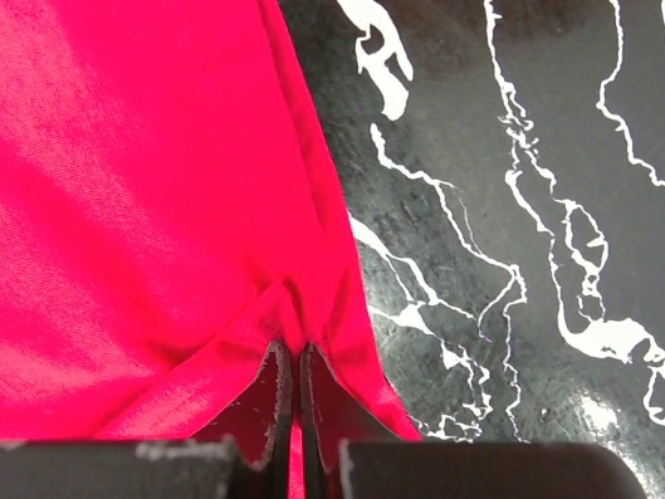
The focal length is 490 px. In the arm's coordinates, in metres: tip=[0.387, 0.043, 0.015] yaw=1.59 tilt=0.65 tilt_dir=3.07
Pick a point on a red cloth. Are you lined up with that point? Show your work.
Red cloth: pixel (120, 208)
Going straight down, the gripper lands at: (296, 355)
Gap right in the picture: about -0.047 m
Gap up in the picture: about 0.045 m
Picture right, in the arm's axes = (cos(yaw), sin(yaw)) = (cos(1.59), sin(1.59)) = (-0.019, 1.000)
Picture up, in the arm's axes = (-sin(yaw), cos(yaw)) = (-1.000, -0.019)
Move = gap right * picture right + gap up * picture up = -0.047 * (-0.019, 1.000) + 0.045 * (-1.000, -0.019) = (-0.044, -0.048) m
Goal = tip + move = (0.387, 0.043) + (-0.044, -0.048) = (0.343, -0.005) m
Distance to move = sqrt((-0.044)^2 + (-0.048)^2) = 0.065 m
Lined up (within 0.02 m)? 0.065 >= 0.02, so no
